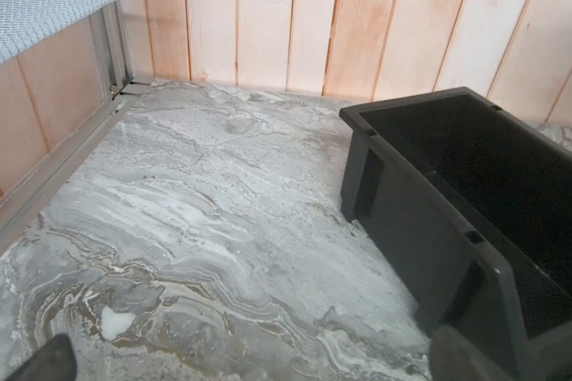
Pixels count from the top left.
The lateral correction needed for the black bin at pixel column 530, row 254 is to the right.
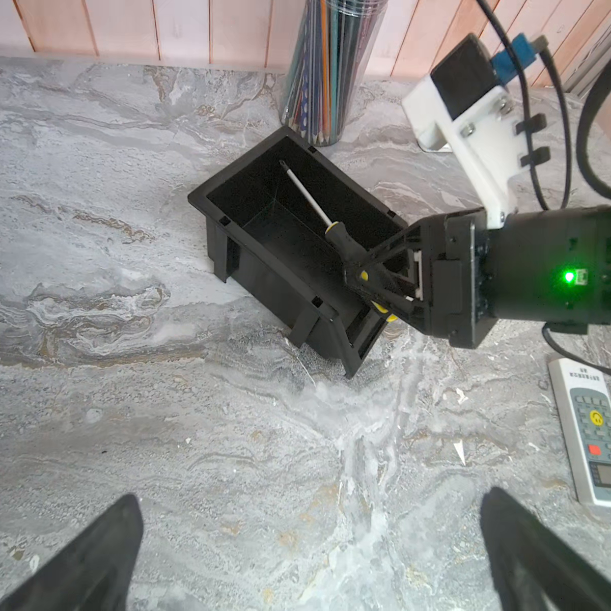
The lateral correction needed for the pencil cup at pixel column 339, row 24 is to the right.
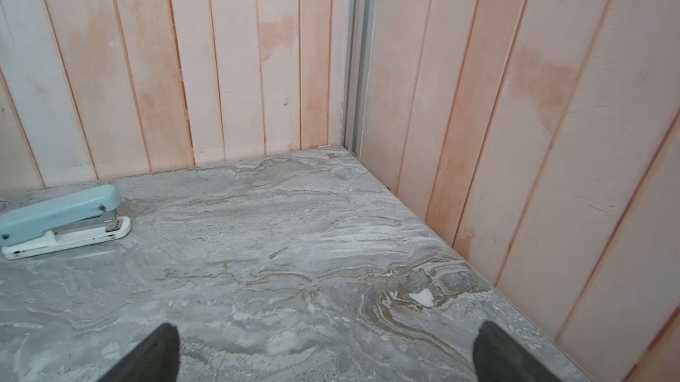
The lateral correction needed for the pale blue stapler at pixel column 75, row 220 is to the left.
